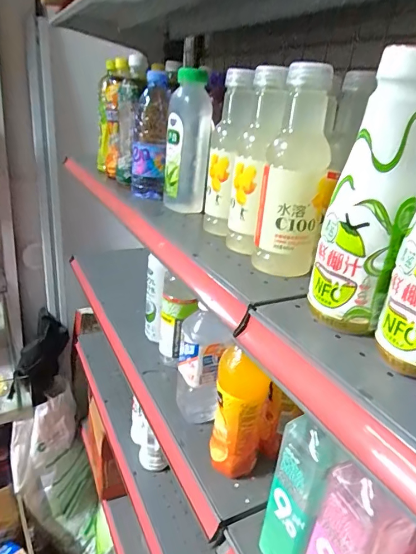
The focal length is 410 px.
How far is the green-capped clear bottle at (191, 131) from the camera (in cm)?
61.2
